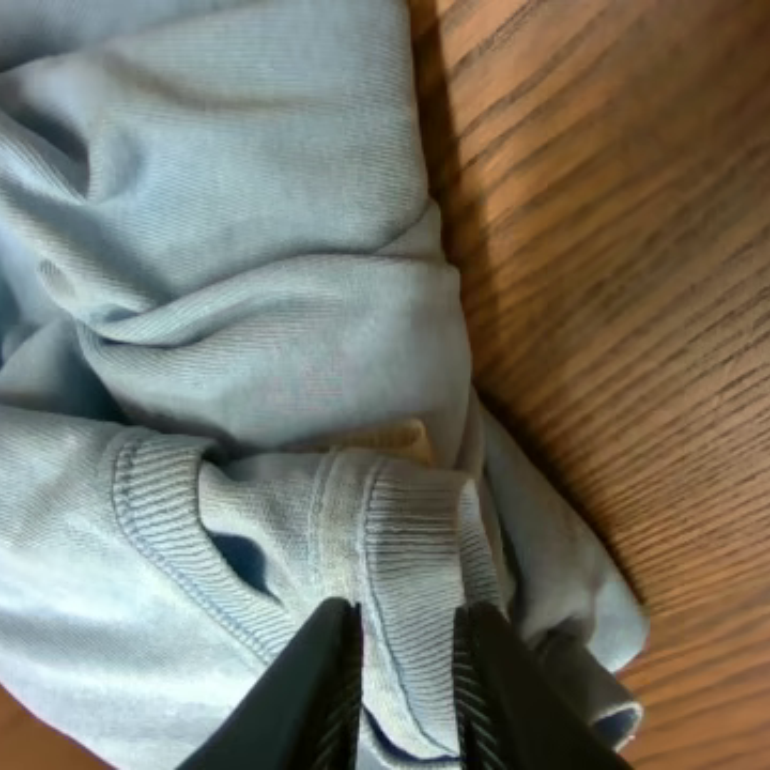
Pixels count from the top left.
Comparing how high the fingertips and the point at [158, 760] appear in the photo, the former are higher.
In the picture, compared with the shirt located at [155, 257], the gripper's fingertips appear lower.
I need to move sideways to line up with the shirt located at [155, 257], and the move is 4.9 cm to the left.
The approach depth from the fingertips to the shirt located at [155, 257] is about 6.1 cm.
